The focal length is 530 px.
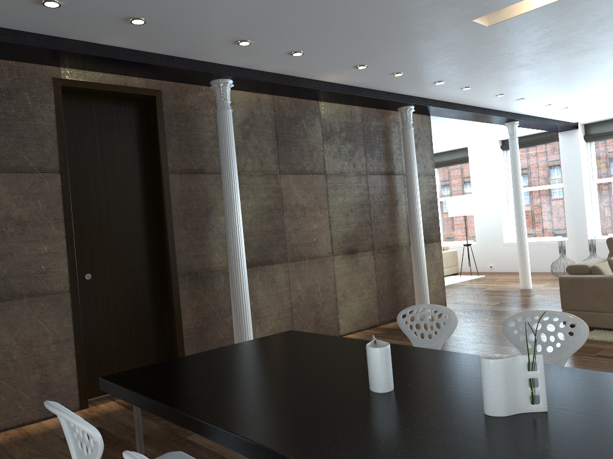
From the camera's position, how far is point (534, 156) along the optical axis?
1167 centimetres

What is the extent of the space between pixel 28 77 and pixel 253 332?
319 centimetres

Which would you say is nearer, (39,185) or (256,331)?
(39,185)

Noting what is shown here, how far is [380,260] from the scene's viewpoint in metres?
7.07

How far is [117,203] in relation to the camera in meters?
5.00

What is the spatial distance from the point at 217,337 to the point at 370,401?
371 centimetres

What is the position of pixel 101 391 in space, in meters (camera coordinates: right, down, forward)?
(-1.86, 1.47, 4.80)

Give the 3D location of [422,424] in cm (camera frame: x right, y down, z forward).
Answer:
(35, 59, 161)

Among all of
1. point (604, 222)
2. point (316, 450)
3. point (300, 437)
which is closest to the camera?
point (316, 450)

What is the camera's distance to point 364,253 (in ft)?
22.5

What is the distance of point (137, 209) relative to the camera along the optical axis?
5131 millimetres

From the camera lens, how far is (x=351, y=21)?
4293 mm

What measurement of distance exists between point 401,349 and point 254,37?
3.03 metres

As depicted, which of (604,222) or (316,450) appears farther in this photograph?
(604,222)

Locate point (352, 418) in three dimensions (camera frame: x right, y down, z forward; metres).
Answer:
(0.15, 0.61, 1.71)

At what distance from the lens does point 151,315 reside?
516 cm

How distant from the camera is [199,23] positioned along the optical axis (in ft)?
13.3

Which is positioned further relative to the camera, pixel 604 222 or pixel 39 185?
pixel 604 222

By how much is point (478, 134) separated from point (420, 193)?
13.0 feet

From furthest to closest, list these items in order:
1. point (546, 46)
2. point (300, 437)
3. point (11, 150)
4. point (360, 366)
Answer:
1. point (546, 46)
2. point (11, 150)
3. point (360, 366)
4. point (300, 437)

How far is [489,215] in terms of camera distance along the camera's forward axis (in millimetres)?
12143

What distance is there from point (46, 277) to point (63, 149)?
1.08 m

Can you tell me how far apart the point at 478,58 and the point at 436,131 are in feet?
14.7
